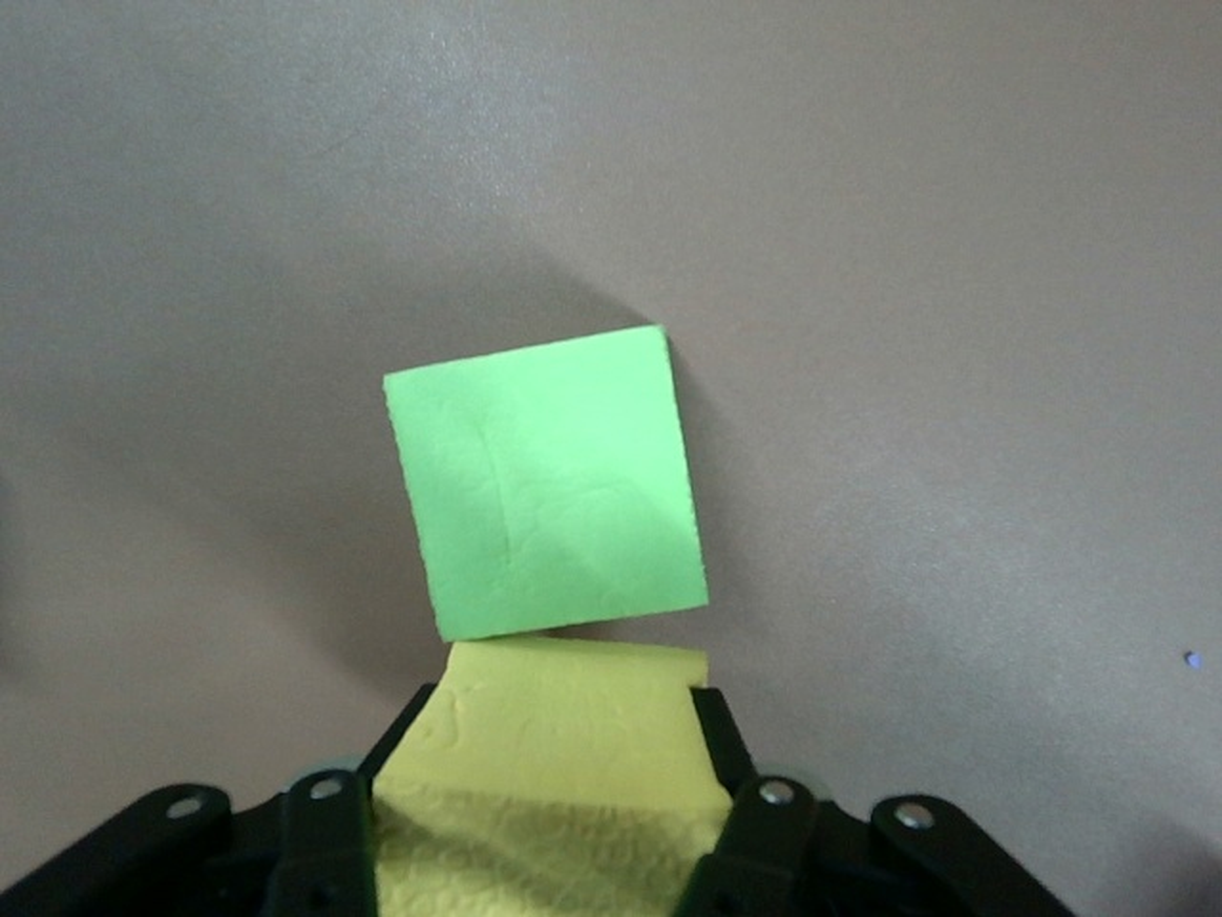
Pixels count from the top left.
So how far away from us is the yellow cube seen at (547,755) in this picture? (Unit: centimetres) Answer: Approximately 13 centimetres.
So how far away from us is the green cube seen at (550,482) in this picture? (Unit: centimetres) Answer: Approximately 16 centimetres.
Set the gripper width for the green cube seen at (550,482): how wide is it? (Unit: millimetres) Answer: The green cube seen at (550,482): about 59 millimetres.
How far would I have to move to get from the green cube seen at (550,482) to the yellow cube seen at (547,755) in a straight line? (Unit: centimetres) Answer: Around 5 centimetres, point to point.
